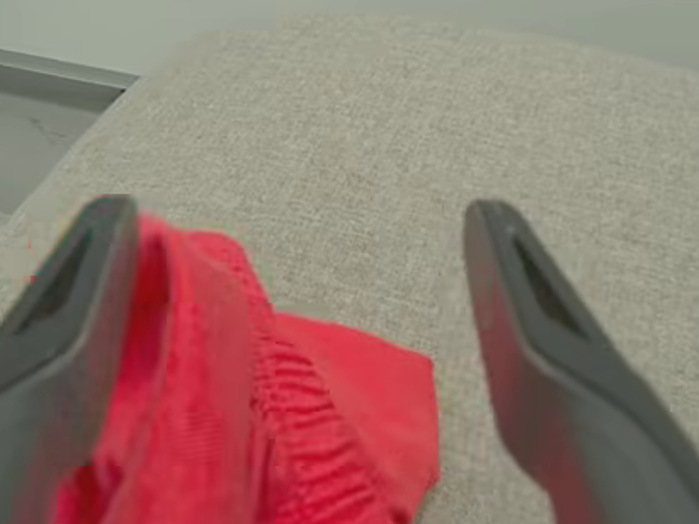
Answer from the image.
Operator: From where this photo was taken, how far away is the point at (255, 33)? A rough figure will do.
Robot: 379 millimetres.
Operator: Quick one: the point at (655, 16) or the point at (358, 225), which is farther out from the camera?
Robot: The point at (655, 16).
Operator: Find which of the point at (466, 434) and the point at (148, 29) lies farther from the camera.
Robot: The point at (148, 29).
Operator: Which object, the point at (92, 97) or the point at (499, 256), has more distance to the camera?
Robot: The point at (92, 97).
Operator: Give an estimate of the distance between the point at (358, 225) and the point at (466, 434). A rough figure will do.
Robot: 83 millimetres.
